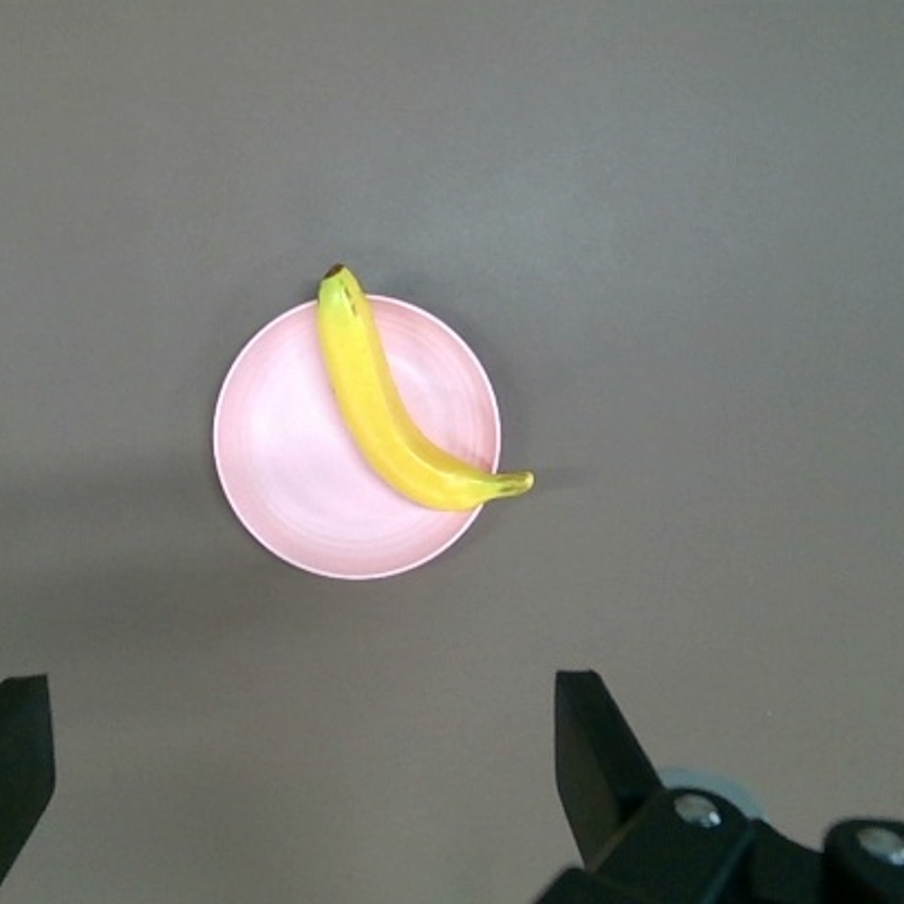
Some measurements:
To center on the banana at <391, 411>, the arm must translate right.
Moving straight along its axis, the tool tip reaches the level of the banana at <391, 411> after 410 millimeters.
